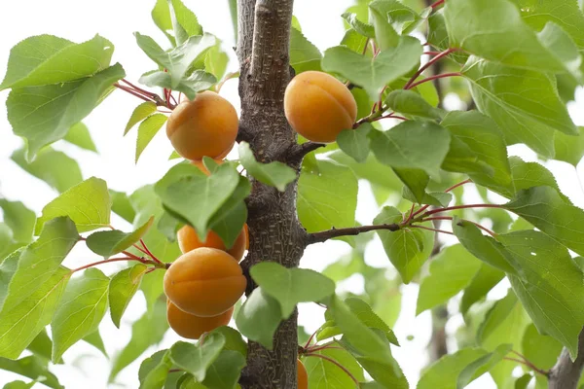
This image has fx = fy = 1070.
Q: I'd like to know the width of the orange apricot located at column 204, row 282. I need it in cm.
A: 4.5 centimeters
Q: How long is the tree branch located at column 346, row 232 in reality, in cm?
A: 5.8 centimeters
Q: what's the real distance the orange apricot located at column 204, row 282 to the broad green leaf located at column 56, row 107
I need it in cm.
A: 13.1 centimeters
Q: Give me a length estimate for the broad green leaf located at column 56, row 107. I need it in cm.
A: 7.0 centimeters
